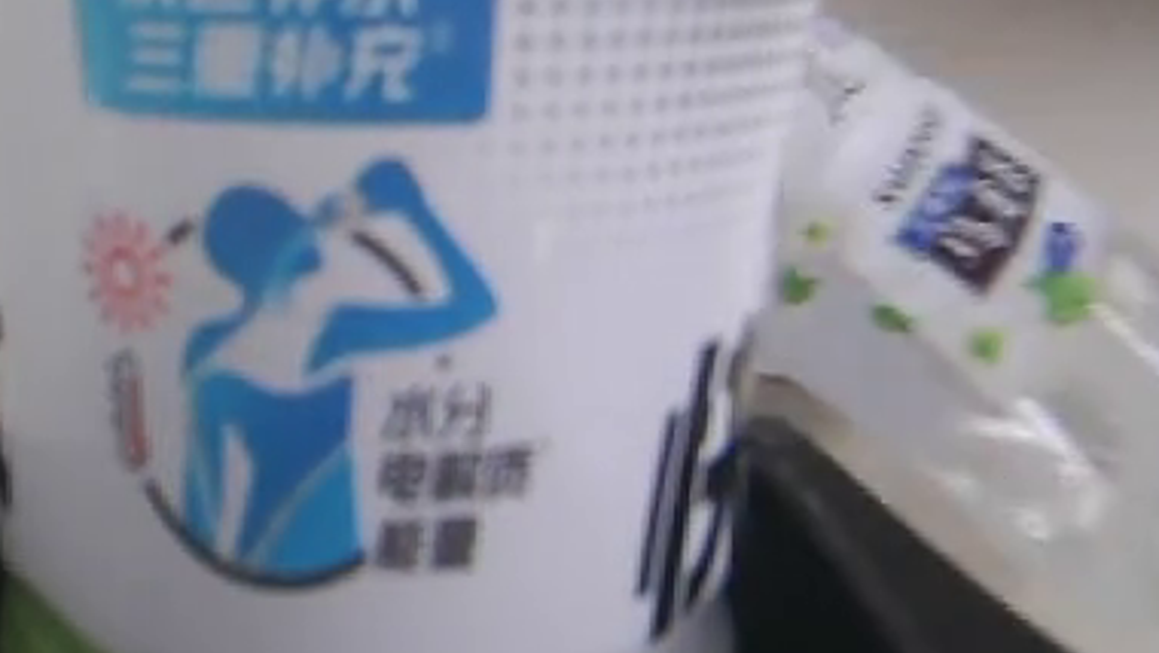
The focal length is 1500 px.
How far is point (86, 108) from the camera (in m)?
0.074
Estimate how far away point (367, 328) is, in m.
0.073
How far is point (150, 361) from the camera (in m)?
0.076
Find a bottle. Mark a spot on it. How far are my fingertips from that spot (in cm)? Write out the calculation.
Where the fingertips would meet: pixel (384, 519), depth ≈ 12.0 cm
Bottle: pixel (1139, 437), depth ≈ 25.8 cm
Ahead = object depth − fingertip depth = 25.8 − 12.0 = 13.8 cm
Right of the fingertips ≈ 13.0 cm
Down from the fingertips ≈ 2.2 cm
Total distance = √(ahead² + right² + down²) = √(13.8² + 13.0² + 2.2²) = 19.1 cm
